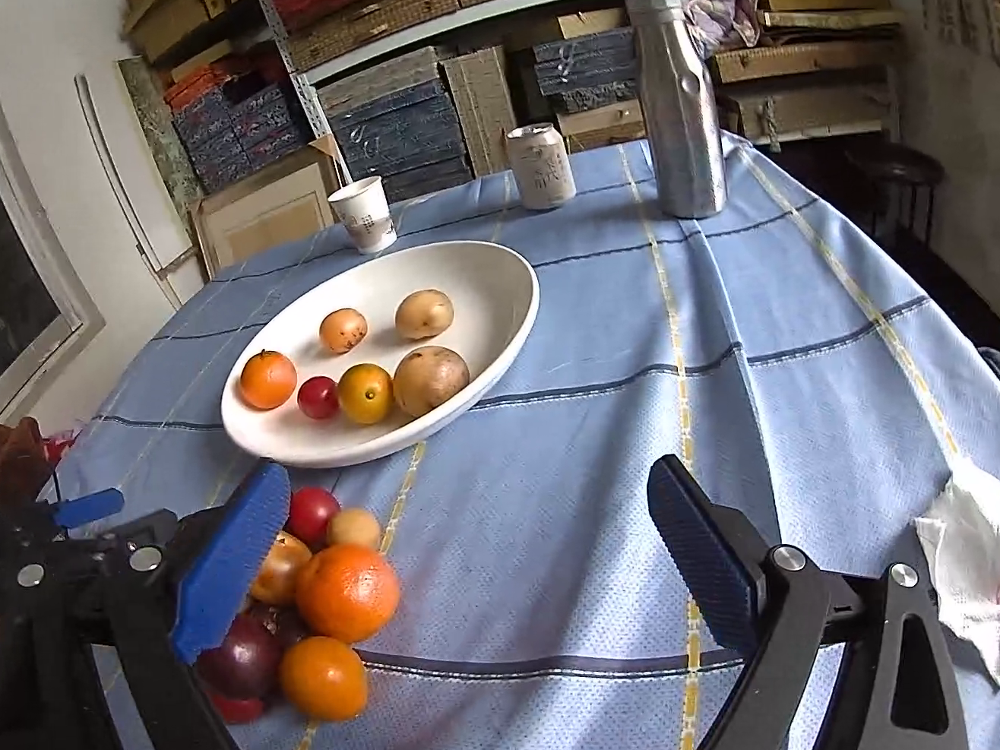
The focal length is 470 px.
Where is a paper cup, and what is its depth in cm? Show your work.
Pixel: (359, 203)
Endpoints: (342, 224), (388, 209)
Span in the image = √((388 − 342)² + (224 − 209)²) = 48 px
True span ≈ 6.0 cm
Depth = focal length × true span ÷ span in the image = 470 × 6.0 ÷ 48 = 58.8 cm
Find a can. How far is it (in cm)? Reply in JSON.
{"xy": [536, 151], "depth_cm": 47.3}
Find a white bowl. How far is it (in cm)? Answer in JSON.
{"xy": [490, 285], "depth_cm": 37.7}
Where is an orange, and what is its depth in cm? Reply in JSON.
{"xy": [346, 590], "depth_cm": 16.8}
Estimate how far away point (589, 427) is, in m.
0.247
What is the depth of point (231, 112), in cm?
140.9
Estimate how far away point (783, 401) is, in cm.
20.8
